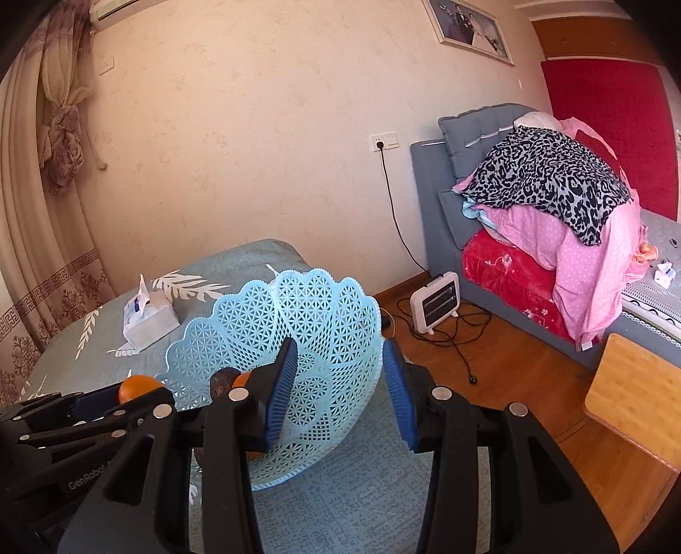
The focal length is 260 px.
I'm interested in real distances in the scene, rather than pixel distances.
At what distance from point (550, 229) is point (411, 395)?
3.494 feet

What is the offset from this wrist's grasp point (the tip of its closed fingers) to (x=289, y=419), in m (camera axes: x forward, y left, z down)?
(0.056, 0.039, 0.074)

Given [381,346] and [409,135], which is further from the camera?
[409,135]

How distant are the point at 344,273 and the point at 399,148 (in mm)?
762

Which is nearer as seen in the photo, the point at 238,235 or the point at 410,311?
the point at 238,235

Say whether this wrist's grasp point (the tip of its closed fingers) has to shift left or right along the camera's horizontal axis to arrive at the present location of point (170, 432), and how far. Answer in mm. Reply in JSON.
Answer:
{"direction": "left", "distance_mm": 48}

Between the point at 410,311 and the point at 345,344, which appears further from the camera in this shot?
the point at 410,311

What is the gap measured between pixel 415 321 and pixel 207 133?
1.31m

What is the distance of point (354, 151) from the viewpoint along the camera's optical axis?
1206 mm

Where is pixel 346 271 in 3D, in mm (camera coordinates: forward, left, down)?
(1405, -51, -46)

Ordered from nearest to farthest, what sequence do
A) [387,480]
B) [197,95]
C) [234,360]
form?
1. [387,480]
2. [234,360]
3. [197,95]

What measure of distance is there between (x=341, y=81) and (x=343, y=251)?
90.7 centimetres

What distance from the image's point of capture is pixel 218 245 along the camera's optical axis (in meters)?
1.10

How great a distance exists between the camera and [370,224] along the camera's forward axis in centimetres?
137.0

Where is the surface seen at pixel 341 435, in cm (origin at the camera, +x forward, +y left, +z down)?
(11.7, -0.2, 7.9)

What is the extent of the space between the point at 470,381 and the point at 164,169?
1.59m

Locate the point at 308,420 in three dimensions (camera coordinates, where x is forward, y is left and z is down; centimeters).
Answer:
(18.3, 2.2, 11.0)

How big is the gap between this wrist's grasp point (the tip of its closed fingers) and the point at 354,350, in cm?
7.8

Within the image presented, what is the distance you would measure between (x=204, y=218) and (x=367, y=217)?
2.671 ft

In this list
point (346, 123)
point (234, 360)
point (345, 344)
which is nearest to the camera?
point (345, 344)

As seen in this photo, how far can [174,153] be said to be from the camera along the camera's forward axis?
2.893 ft

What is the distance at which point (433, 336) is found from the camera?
1238 mm

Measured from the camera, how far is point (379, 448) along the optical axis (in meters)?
0.15

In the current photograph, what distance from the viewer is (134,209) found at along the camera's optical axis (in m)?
0.88

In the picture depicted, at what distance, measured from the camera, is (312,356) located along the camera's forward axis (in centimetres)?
23.7

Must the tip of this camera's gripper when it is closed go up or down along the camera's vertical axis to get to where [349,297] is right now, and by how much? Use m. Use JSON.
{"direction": "up", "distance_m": 0.022}

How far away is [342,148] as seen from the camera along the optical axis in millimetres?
1177
